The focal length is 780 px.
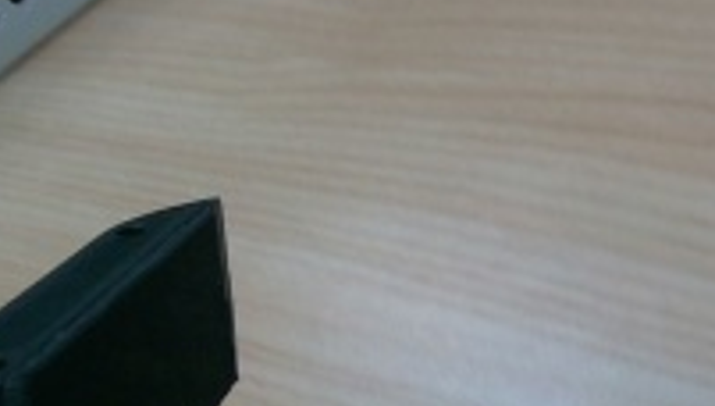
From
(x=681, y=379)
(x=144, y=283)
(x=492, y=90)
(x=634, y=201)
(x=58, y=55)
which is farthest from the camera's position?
(x=58, y=55)

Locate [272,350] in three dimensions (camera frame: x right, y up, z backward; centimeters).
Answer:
(-1.9, -3.4, -18.6)

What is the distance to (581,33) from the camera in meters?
0.24

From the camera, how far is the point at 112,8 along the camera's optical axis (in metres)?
0.36

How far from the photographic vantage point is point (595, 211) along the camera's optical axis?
0.18m

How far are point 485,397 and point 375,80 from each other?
12.7 centimetres

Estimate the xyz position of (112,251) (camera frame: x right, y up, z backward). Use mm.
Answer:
(-24, -5, -84)

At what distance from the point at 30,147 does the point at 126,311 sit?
23.4 centimetres

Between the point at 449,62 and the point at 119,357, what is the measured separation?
0.19 meters

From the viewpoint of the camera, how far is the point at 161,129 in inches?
10.73

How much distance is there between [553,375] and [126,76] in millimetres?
215

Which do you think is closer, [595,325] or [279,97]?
[595,325]

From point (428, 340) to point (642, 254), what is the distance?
0.171 feet

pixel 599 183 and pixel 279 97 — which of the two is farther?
pixel 279 97

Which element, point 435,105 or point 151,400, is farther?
point 435,105

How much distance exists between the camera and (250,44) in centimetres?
29.6

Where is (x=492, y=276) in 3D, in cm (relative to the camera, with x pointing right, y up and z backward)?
(3.2, -1.7, -17.9)

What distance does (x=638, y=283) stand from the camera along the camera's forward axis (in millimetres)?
163

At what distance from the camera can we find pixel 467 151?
8.42 inches

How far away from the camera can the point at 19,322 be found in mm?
72

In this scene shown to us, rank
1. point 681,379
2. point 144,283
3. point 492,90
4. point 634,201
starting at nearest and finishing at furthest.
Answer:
1. point 144,283
2. point 681,379
3. point 634,201
4. point 492,90

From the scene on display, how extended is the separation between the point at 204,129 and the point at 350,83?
50 millimetres

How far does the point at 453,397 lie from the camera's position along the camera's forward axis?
160mm
